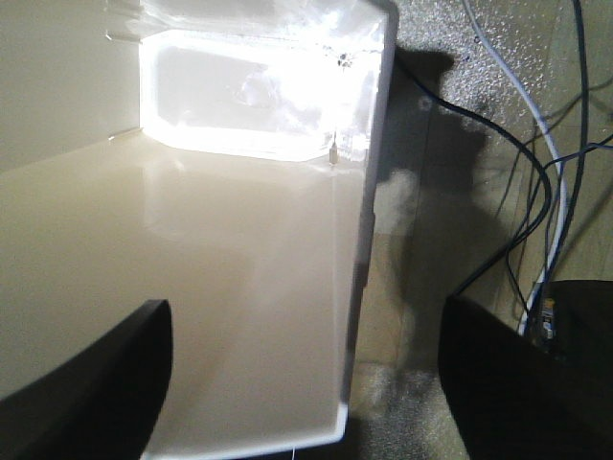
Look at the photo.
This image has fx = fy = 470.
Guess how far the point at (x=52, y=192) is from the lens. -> around 409 mm
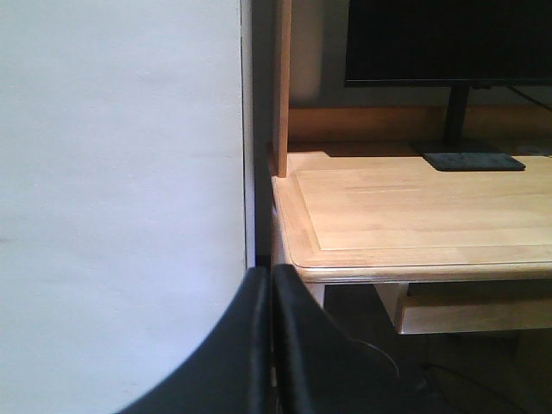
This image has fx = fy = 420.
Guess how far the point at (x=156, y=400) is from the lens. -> around 61 mm
